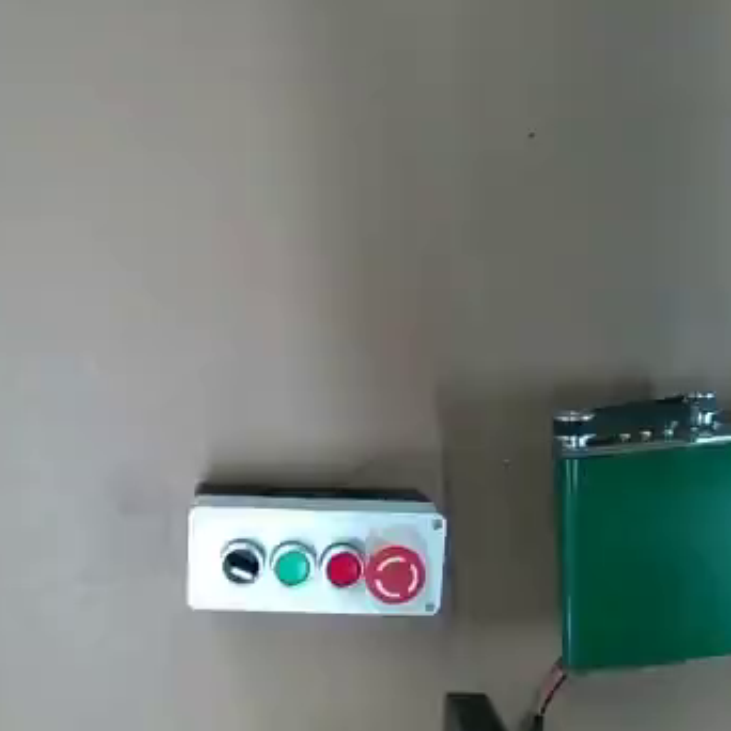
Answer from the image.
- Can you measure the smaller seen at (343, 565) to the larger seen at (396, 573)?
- 3.5 cm.
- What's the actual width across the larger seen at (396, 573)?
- 3.7 cm.
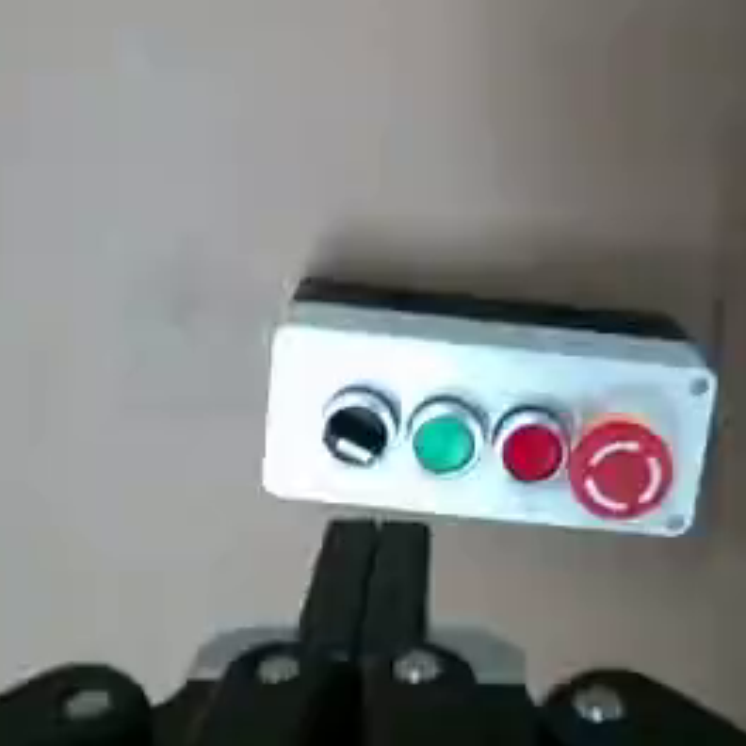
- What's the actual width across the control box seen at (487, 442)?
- 7.8 cm.
